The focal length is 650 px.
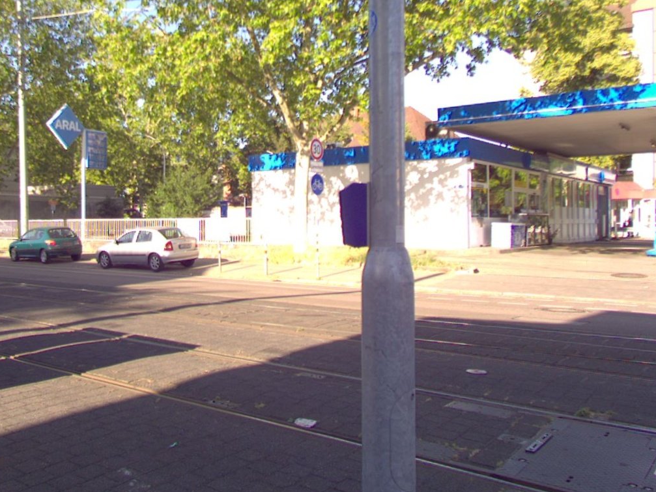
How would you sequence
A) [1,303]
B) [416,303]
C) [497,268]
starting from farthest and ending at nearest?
[497,268], [416,303], [1,303]

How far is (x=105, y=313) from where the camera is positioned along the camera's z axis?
372 inches

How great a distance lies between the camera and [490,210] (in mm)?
25794

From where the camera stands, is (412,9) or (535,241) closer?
(412,9)

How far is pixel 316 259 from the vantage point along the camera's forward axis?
21065mm

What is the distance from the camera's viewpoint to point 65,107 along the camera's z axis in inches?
1329

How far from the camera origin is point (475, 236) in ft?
80.7

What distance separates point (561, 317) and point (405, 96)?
29.3 ft

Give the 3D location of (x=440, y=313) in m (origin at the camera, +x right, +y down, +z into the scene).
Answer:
(1.63, 0.97, 10.28)

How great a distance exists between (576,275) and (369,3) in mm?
17244

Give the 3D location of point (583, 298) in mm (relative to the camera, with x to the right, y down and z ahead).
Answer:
(5027, 1006, 14276)

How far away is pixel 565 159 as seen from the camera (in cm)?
3527

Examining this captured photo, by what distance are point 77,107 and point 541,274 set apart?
24992 millimetres

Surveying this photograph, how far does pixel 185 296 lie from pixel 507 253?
569 inches

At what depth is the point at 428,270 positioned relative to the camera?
1892 centimetres

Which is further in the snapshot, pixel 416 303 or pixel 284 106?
pixel 284 106

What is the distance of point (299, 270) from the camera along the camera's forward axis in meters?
20.1

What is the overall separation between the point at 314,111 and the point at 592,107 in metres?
8.60

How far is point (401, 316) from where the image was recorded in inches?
379

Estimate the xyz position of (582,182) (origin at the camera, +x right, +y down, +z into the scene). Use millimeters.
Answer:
(13573, -3405, 38298)

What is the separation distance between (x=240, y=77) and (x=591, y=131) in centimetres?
1370

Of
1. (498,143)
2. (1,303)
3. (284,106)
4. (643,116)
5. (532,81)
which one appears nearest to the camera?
(1,303)

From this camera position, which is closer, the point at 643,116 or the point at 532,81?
the point at 643,116
